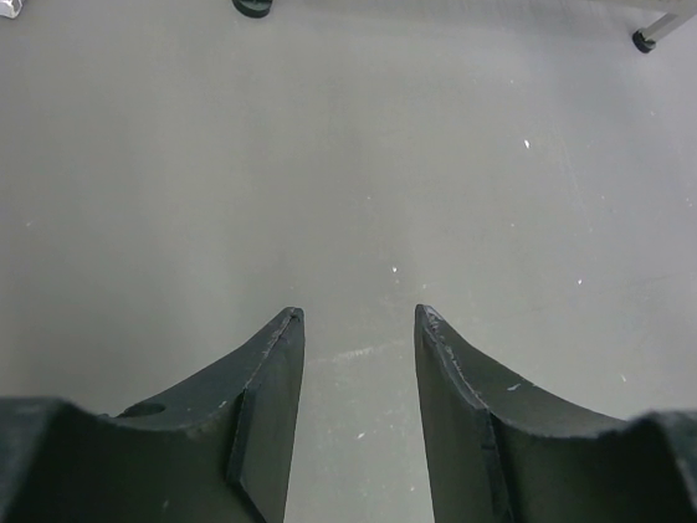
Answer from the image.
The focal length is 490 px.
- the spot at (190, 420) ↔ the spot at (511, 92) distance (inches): 14.2
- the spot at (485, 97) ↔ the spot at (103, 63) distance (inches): 9.7
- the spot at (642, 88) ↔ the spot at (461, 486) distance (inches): 18.7
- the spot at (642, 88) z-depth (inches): 17.0
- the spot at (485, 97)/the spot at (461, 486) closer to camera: spot at (461, 486)
